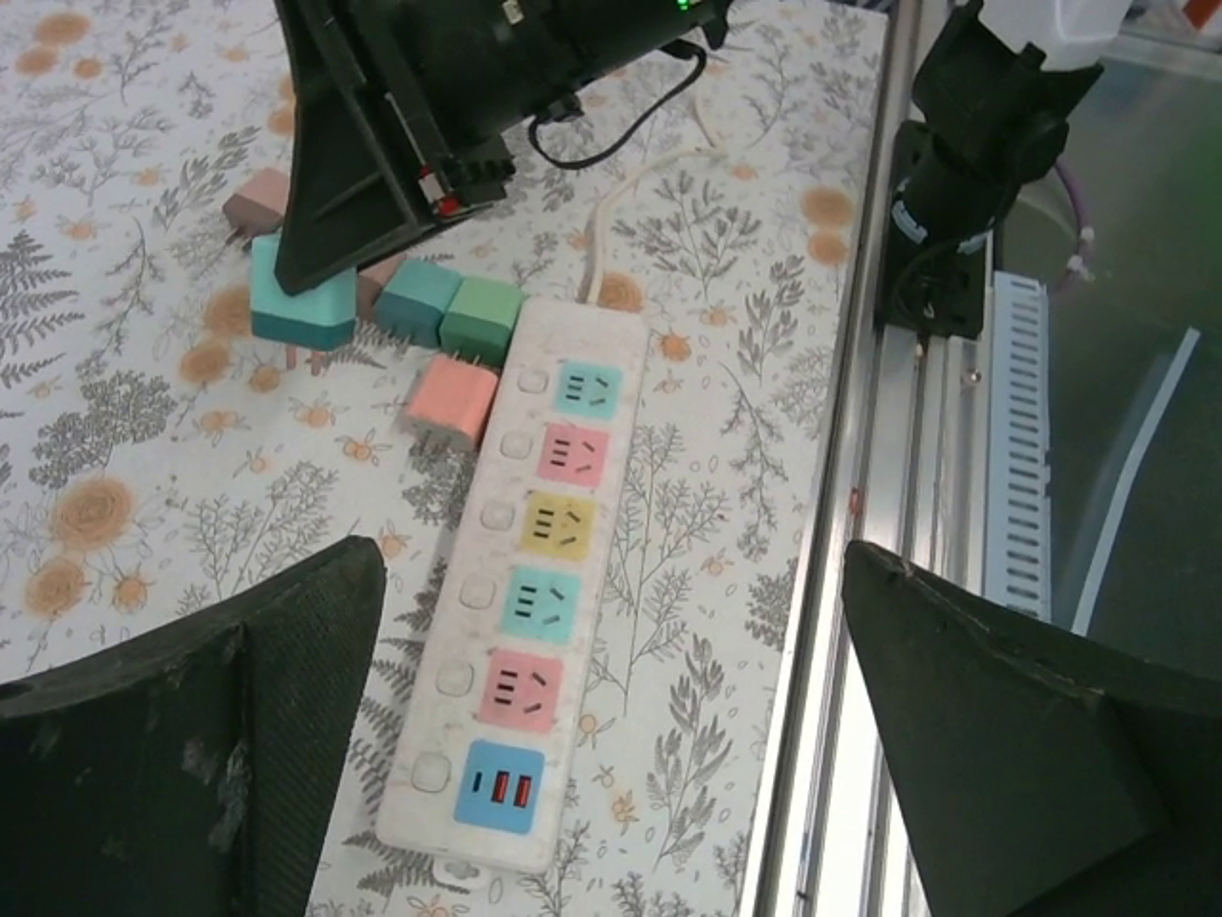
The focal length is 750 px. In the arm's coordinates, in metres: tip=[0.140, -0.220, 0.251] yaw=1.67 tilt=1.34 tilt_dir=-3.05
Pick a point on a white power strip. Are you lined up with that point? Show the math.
White power strip: at (526, 574)
Where the gripper would land if it went straight down: (595, 725)
Offset right in the picture ≈ -0.036 m
Offset up in the picture ≈ 0.068 m
Picture right, in the arm's axes = (cos(yaw), sin(yaw)) = (cos(1.67), sin(1.67)) = (-0.099, 0.995)
Picture up, in the arm's axes = (-sin(yaw), cos(yaw)) = (-0.995, -0.099)
Move = offset right × picture right + offset up × picture up = -0.036 × (-0.099, 0.995) + 0.068 × (-0.995, -0.099) = (-0.064, -0.043) m
New position = tip + move = (0.140, -0.220) + (-0.064, -0.043) = (0.076, -0.263) m
Distance to move = √((-0.064)² + (-0.043)²) = 0.077 m
Lined up (within 0.02 m)? 0.077 ≥ 0.02, so no
